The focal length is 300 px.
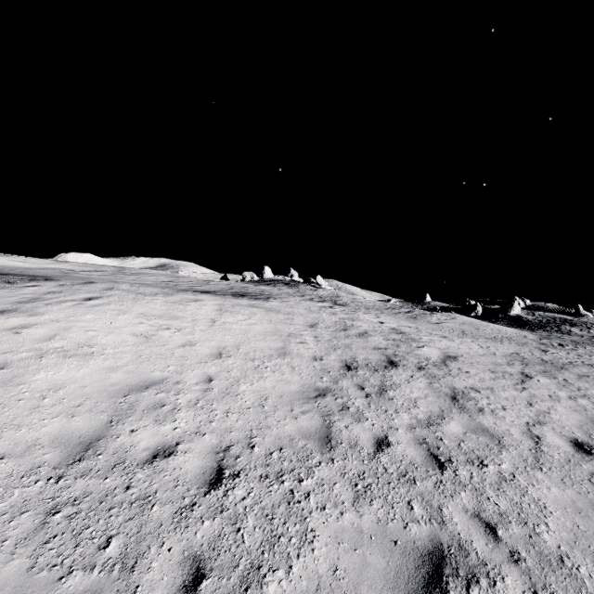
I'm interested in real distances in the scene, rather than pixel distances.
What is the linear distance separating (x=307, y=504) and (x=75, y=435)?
3897mm

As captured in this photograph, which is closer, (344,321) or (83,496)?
(83,496)

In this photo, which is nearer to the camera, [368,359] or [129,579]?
[129,579]

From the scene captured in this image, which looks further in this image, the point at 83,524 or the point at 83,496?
the point at 83,496

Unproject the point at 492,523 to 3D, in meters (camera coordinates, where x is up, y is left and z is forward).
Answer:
(-3.41, -2.94, 4.46)

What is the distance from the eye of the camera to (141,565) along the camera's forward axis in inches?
129

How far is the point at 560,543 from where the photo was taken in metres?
4.30

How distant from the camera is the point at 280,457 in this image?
5.18 meters

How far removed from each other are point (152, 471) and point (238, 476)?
4.25 feet

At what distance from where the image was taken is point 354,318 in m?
19.3

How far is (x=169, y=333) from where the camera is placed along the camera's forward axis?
9.29 m

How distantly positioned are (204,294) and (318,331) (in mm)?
5835

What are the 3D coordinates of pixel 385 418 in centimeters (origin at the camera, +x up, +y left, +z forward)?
(-285, -208, 698)

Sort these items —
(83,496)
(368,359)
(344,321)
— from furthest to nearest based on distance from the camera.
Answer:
1. (344,321)
2. (368,359)
3. (83,496)

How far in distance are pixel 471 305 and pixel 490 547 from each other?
6701cm

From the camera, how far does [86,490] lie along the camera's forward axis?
404cm

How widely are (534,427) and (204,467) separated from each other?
812cm

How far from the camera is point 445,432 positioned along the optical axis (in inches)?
266

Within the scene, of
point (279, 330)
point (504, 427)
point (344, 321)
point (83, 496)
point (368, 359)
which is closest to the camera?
point (83, 496)

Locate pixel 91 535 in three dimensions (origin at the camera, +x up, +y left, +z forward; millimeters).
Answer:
(-2807, 2415, 3488)

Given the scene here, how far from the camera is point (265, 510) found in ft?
13.6

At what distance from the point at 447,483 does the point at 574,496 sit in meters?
2.35

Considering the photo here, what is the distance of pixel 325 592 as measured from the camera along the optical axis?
10.7ft
